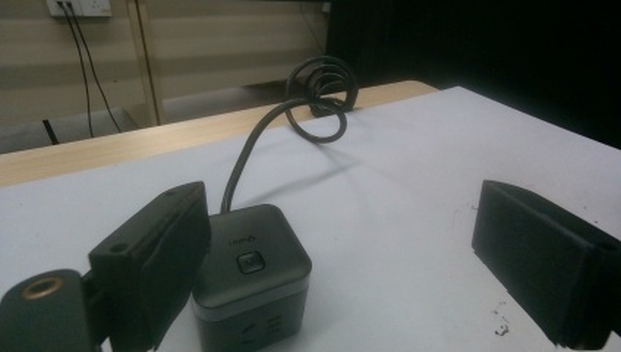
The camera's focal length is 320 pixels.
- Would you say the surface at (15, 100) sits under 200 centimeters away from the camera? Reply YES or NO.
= YES
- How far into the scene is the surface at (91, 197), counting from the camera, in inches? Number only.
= 10.5
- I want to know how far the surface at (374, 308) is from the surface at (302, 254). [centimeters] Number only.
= 7.9
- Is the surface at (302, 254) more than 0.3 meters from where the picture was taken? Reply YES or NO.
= NO
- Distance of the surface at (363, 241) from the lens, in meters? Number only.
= 0.261
